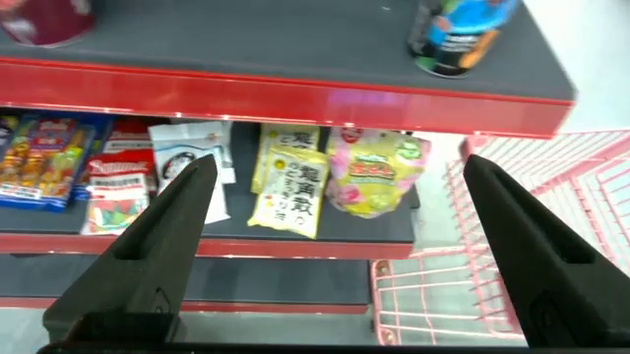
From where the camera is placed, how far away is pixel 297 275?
979 millimetres

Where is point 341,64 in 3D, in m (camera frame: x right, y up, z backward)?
(0.023, 0.099, -0.279)

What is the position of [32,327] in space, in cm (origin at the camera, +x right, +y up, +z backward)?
(-78.6, -41.5, -91.8)

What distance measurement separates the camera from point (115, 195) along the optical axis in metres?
0.61

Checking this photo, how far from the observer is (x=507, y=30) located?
0.33m

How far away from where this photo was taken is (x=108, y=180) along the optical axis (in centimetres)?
61.8

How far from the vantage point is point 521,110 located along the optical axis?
0.30 meters

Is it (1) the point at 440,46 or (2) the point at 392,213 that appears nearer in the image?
(1) the point at 440,46

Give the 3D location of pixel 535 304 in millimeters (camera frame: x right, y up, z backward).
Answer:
(58, -33, -86)

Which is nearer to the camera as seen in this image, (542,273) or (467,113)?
(542,273)

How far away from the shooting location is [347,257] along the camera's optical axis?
666 millimetres

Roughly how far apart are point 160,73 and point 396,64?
0.653ft

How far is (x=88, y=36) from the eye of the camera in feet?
0.88

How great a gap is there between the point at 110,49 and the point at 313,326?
94.8 centimetres

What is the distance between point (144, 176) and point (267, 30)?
0.45 meters

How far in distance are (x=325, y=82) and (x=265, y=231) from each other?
41.4 centimetres

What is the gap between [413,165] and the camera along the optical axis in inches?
21.62

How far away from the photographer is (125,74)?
26.2 cm

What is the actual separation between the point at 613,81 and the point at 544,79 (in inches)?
84.82

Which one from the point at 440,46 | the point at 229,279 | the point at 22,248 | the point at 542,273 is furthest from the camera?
the point at 229,279

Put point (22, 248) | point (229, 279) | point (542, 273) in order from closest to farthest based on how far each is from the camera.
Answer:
point (542, 273) → point (22, 248) → point (229, 279)

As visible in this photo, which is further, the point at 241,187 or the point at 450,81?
the point at 241,187

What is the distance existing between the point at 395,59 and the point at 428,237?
1.09 m
